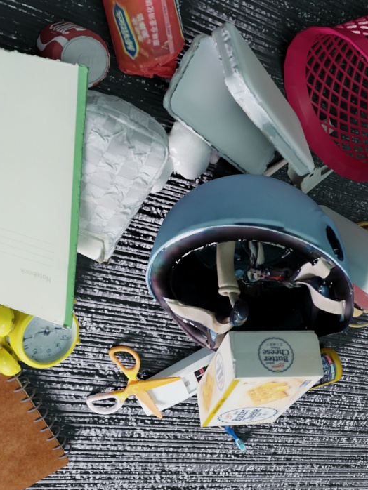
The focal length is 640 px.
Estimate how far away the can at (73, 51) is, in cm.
61.8
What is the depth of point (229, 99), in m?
0.664
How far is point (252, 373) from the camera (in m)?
0.764
